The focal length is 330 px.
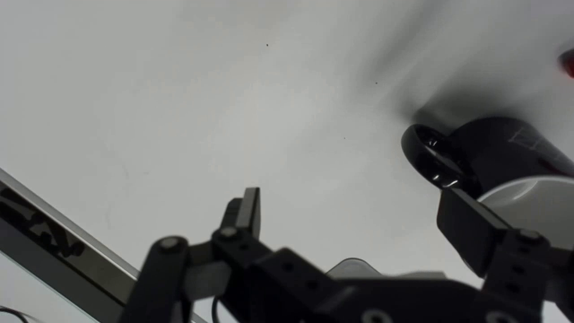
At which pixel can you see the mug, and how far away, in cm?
(497, 148), 22.1 cm

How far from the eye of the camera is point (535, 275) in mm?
90

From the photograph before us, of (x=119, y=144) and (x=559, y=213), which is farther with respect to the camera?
(x=119, y=144)

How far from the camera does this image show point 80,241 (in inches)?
18.60

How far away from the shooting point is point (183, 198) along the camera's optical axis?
389 millimetres

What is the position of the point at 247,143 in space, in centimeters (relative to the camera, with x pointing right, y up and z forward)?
(-4.2, 2.0, 33.4)

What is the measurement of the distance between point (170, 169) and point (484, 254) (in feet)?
1.07

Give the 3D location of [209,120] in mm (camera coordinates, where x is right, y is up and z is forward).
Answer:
(-81, 44, 333)

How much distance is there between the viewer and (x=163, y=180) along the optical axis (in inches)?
15.11

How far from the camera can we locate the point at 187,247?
0.11 meters

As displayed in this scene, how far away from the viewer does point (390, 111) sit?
0.933 ft

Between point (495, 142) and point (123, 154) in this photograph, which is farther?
point (123, 154)

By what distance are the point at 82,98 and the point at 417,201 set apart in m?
0.37

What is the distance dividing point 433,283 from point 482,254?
0.157ft

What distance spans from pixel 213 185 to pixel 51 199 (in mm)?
254

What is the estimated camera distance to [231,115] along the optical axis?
1.065 ft

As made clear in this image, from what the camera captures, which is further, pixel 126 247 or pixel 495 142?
pixel 126 247

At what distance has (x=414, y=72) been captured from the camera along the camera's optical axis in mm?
266
